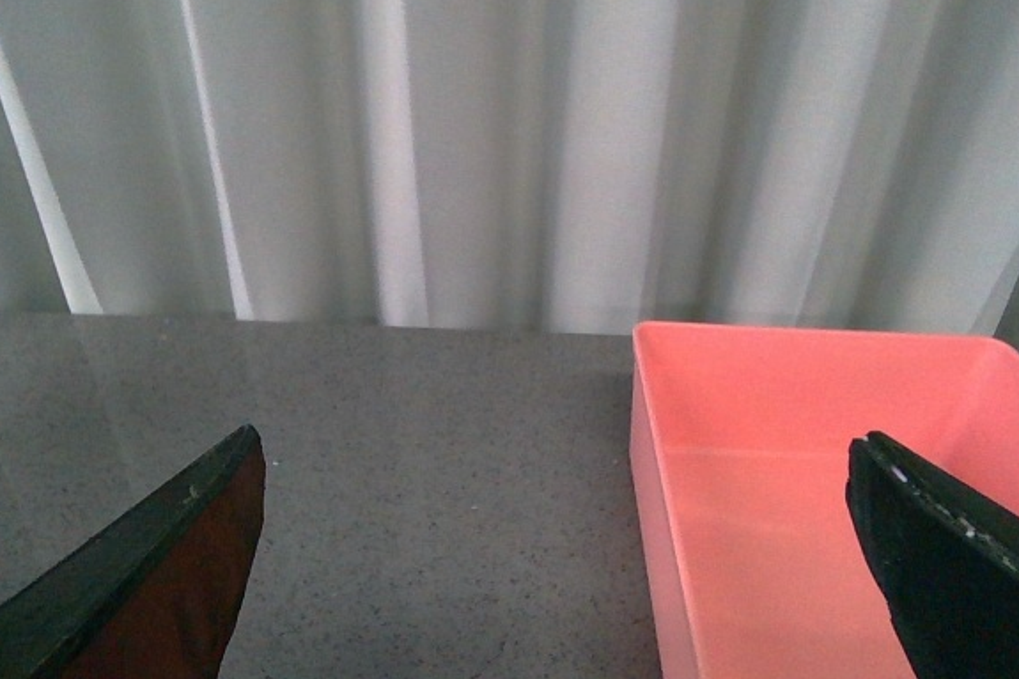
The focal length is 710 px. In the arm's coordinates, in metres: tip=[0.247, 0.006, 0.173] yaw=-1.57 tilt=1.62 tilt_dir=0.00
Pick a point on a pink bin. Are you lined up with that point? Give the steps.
Pink bin: pixel (771, 610)
Going straight down, the gripper lands: below the image
Error right in the image ≈ 0.156 m
Error up in the image ≈ 0.205 m
Image right, in the arm's axes = (cos(yaw), sin(yaw)) = (cos(-1.57), sin(-1.57)) = (0.001, -1.000)
Image up, in the arm's axes = (-sin(yaw), cos(yaw)) = (1.000, 0.001)
Move = error right × image right + error up × image up = 0.156 × (0.001, -1.000) + 0.205 × (1.000, 0.001) = (0.205, -0.156) m
Target = tip + move = (0.247, 0.006) + (0.205, -0.156) = (0.452, -0.150) m
Length of the move = √(0.205² + (-0.156)²) = 0.258 m
Lined up (within 0.02 m)? 0.258 ≥ 0.02, so no
